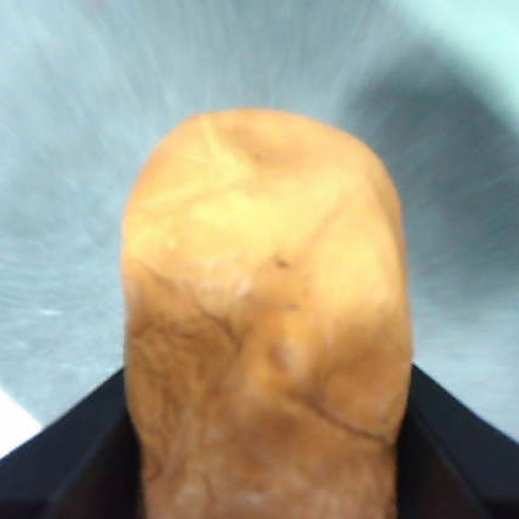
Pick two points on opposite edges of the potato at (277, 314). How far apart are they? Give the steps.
True size ≈ 4.3 cm
Opposite edges: (128, 314), (409, 314)
Size in the image = 409 − 128 = 281 px
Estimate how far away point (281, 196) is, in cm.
8.6
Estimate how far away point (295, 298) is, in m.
0.075
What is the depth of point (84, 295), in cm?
23.2
